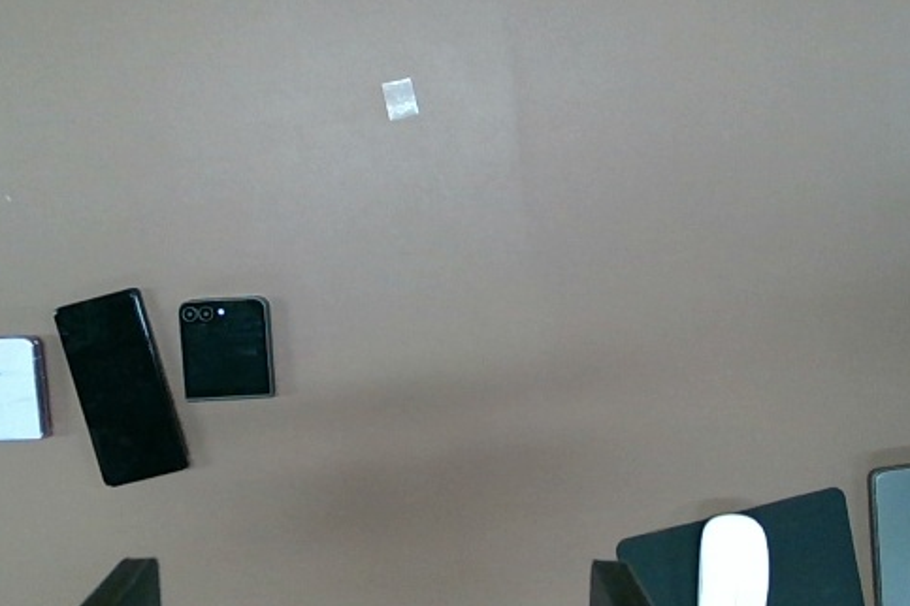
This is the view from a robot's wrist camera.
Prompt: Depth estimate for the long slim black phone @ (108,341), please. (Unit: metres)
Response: roughly 0.600 m

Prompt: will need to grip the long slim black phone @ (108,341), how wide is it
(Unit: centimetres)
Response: roughly 7.2 cm

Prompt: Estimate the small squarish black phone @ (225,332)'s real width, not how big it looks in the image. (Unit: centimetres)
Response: roughly 7.3 cm

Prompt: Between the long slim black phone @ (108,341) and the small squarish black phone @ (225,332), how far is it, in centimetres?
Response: roughly 9.6 cm

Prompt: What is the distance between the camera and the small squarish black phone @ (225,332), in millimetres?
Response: roughly 605 mm

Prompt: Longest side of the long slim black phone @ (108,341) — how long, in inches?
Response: roughly 6.2 in

